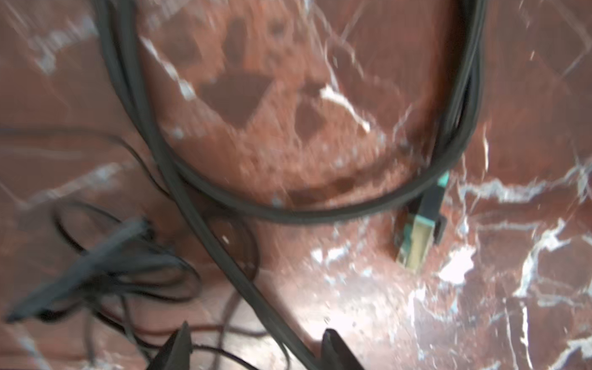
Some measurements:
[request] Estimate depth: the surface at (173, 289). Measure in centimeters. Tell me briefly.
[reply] The camera is separated from the surface at (173, 289) by 11.6cm.
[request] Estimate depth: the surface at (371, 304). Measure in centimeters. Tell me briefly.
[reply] The camera is separated from the surface at (371, 304) by 14.1cm.
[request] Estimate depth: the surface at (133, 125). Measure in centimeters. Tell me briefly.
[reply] The camera is separated from the surface at (133, 125) by 10.8cm.
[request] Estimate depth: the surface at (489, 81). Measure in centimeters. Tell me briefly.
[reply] The camera is separated from the surface at (489, 81) by 14.8cm.
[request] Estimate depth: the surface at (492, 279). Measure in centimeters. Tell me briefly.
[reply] The camera is separated from the surface at (492, 279) by 15.7cm.
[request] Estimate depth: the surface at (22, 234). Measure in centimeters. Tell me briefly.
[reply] The camera is separated from the surface at (22, 234) by 9.9cm.
